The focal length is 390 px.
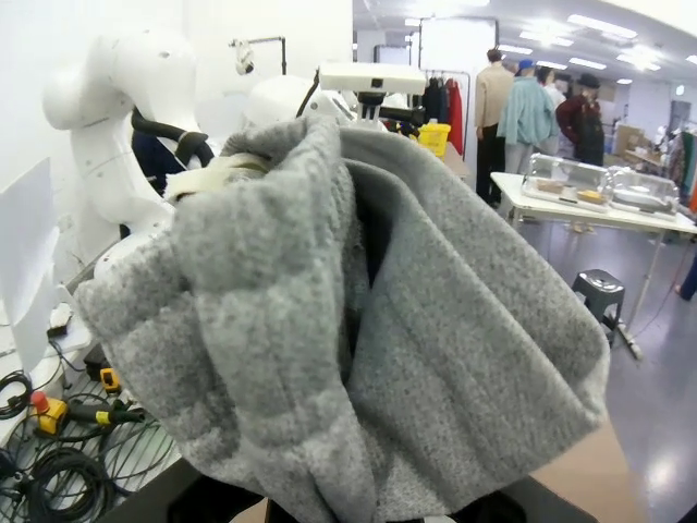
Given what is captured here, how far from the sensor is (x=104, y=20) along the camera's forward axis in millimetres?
2363

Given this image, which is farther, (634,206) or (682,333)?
(682,333)

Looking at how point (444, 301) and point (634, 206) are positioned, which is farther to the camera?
point (634, 206)

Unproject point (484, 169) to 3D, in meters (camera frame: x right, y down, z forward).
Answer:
(1.471, -1.097, 4.004)

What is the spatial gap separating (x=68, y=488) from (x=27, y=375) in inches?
13.66

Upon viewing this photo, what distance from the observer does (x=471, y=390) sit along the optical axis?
2.96 inches

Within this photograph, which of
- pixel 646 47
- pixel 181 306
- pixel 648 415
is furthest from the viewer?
pixel 646 47

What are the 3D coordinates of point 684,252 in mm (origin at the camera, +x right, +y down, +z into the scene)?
(3719, -205, 3206)

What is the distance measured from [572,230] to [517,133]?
120.7 centimetres

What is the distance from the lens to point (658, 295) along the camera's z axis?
8.089 ft

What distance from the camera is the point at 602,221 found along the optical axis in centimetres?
151.5

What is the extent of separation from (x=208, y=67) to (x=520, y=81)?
124.36 inches

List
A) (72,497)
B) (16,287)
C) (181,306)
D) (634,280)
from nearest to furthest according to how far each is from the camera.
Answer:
(181,306) → (72,497) → (16,287) → (634,280)

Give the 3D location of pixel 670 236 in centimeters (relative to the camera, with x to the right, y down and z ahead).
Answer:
(379.7, -39.8, 351.9)

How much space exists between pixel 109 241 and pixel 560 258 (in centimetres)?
397.8

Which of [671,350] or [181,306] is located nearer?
[181,306]

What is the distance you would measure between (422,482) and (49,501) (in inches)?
32.46

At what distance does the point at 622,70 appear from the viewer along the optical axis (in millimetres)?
4579

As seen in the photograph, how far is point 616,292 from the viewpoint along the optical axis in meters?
1.786

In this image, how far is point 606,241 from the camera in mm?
3446

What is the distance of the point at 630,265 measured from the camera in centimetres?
295.3

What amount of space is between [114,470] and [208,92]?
4.008m

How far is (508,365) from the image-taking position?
2.83 inches
